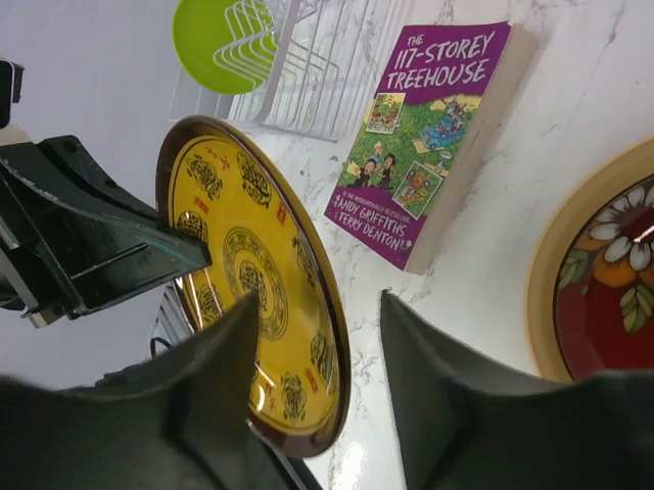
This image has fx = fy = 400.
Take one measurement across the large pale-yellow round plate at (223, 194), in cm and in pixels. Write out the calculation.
Actual size ≈ 14.2 cm
Edge pixels: (193, 117), (319, 453)
Apparent size = sqrt((319 - 193)^2 + (453 - 117)^2) = 359 px
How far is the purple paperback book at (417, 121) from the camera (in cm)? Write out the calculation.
Actual size ≈ 19.5 cm
Edge pixels: (366, 245), (457, 26)
Apparent size = sqrt((457 - 366)^2 + (245 - 26)^2) = 237 px
Depth = focal length * actual size / apparent size = 400 * 19.5 / 237 = 32.9 cm
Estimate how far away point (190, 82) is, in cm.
71.3
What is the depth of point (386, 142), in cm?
36.4
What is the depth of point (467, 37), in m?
0.31
